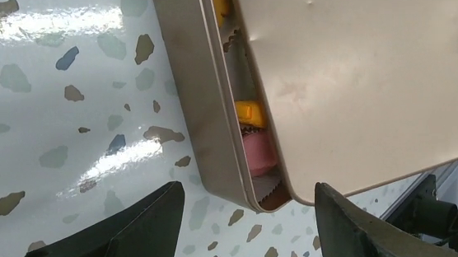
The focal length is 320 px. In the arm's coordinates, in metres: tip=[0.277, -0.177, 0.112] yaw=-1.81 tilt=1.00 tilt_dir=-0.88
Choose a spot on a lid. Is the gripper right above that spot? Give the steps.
Lid: pixel (381, 91)
Spot straight below the gripper: (151, 158)
Offset right in the picture ≈ 0.120 m
Offset up in the picture ≈ 0.047 m
Picture right, in the arm's axes = (cos(yaw), sin(yaw)) = (cos(-1.81), sin(-1.81)) = (-0.237, -0.972)
Picture up, in the arm's axes = (-sin(yaw), cos(yaw)) = (0.972, -0.237)
Move = offset right * picture right + offset up * picture up = 0.120 * (-0.237, -0.972) + 0.047 * (0.972, -0.237) = (0.017, -0.128) m
New position = tip + move = (0.277, -0.177) + (0.017, -0.128) = (0.294, -0.305) m
Length of the move = sqrt(0.017^2 + (-0.128)^2) = 0.129 m
Lined up (within 0.02 m)? 0.129 >= 0.02, so no
